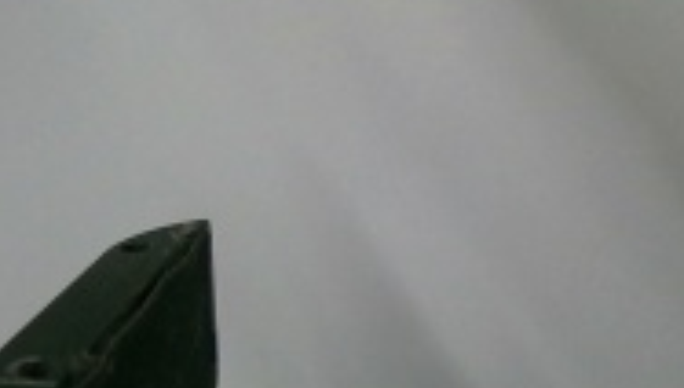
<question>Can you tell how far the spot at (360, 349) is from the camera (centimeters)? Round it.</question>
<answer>16 centimeters</answer>
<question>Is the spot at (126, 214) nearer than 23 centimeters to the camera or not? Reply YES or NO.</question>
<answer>YES</answer>
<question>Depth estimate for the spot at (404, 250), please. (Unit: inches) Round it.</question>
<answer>6 inches</answer>
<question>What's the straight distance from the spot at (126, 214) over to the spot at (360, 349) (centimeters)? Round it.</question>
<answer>6 centimeters</answer>
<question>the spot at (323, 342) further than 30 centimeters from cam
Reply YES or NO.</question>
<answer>NO</answer>
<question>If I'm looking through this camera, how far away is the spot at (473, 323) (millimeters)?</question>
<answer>155 millimeters</answer>
